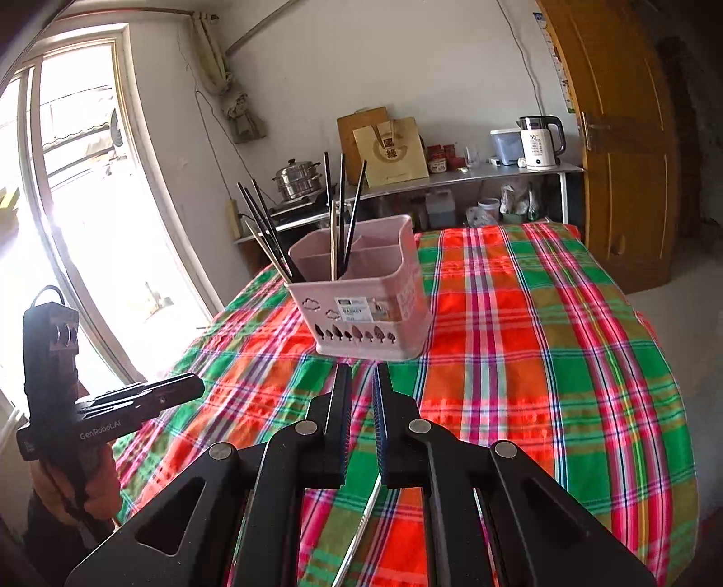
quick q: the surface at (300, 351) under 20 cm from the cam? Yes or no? no
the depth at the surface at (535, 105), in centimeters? Depth: 100.0 cm.
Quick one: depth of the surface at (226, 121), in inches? It's 52.6 in away.
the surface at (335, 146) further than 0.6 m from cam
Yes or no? yes
